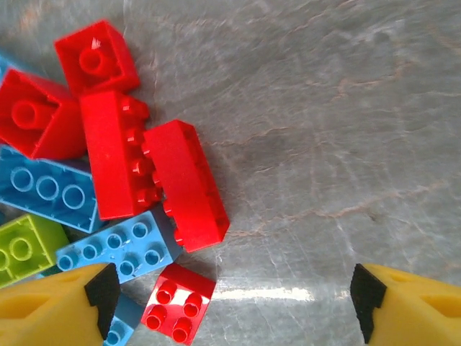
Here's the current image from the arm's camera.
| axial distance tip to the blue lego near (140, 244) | 5.3 centimeters. |
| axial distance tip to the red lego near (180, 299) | 4.0 centimeters. |
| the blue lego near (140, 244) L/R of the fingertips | Left. |
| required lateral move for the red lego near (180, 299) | Left. |
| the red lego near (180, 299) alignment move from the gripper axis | 3.0 centimeters to the left; 6.0 centimeters down. |
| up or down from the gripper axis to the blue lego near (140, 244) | Down. |
